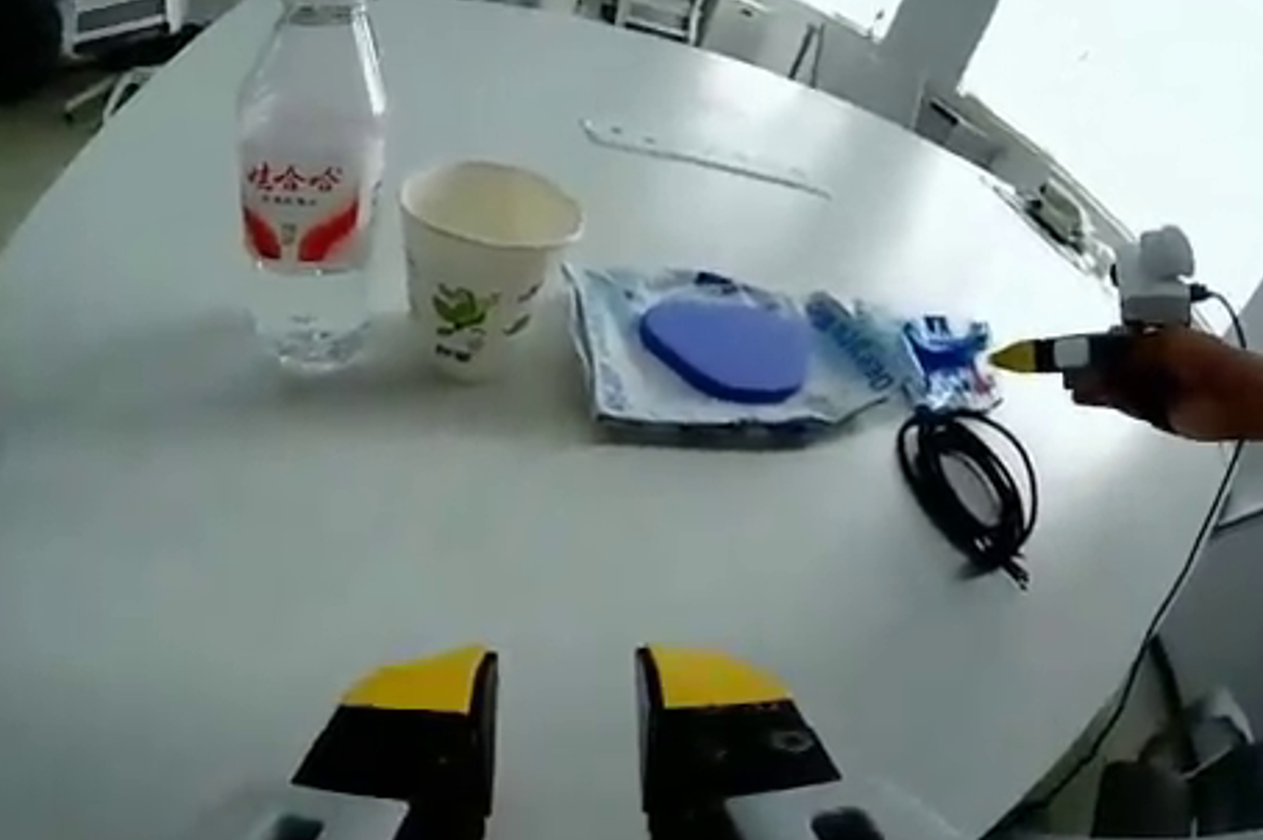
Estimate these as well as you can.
Query: Would a person carrying the long pale strip over to the paper cup have to move it toward the right or the left side of the photo?
A. right
B. left
Result: B
Query: depth check: moving the paper cup to the long pale strip, does it go closer to the camera or farther from it?
A. farther
B. closer
Result: A
Query: Fingers open to 10 centimetres. Is the paper cup too wide for them?
A. No
B. Yes
Result: A
